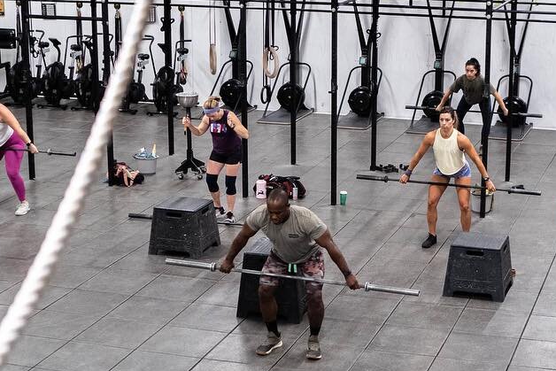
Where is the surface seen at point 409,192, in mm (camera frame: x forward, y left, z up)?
(12694, -1457, -79)

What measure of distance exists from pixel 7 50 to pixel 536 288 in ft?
36.8

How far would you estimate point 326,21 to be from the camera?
55.6ft

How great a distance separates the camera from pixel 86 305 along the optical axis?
9.38 m

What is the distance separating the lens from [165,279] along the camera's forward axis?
32.6 ft

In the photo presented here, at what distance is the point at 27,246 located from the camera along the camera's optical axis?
10.8m

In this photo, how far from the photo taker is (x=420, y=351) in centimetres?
833

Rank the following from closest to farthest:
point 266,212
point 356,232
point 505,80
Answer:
1. point 266,212
2. point 356,232
3. point 505,80

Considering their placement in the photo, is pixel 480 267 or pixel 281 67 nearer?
pixel 480 267

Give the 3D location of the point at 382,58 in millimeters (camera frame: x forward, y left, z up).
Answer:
(16706, -1516, 1845)

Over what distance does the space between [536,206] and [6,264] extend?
5.44 metres

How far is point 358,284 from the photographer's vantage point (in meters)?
7.68

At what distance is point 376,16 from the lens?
41.0 ft

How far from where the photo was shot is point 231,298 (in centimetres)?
944

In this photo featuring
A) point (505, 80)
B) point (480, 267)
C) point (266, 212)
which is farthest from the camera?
point (505, 80)

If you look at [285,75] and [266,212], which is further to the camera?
[285,75]

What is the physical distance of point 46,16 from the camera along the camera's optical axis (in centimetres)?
1551

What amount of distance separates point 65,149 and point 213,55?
87.0 inches

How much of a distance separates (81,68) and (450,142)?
317 inches

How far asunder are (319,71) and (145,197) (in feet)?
18.0

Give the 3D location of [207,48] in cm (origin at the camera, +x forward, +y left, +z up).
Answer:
(1749, 105, 207)

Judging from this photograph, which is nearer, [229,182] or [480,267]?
[480,267]

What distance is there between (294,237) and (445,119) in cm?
294
